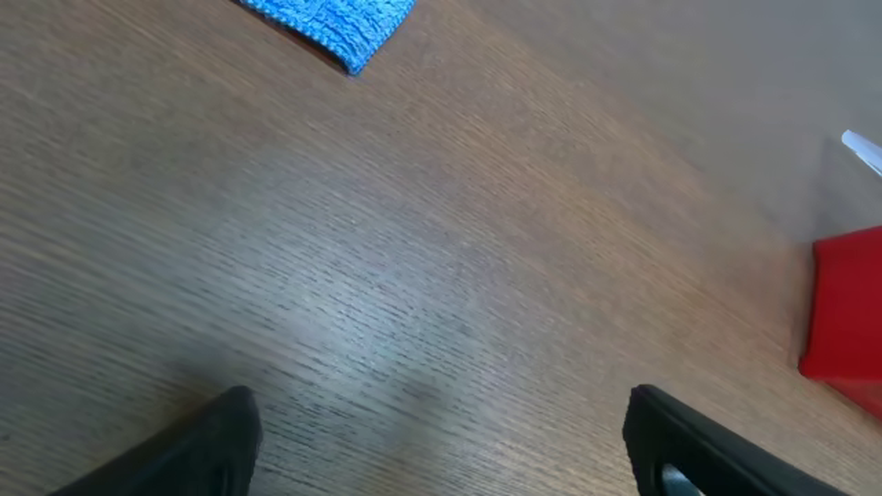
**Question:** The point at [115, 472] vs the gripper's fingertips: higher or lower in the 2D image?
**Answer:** Lower.

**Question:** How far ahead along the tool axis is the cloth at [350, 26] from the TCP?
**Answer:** 11.4 centimeters.

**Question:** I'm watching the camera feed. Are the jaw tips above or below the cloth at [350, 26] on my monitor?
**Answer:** Below.

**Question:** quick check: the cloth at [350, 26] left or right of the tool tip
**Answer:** Left.

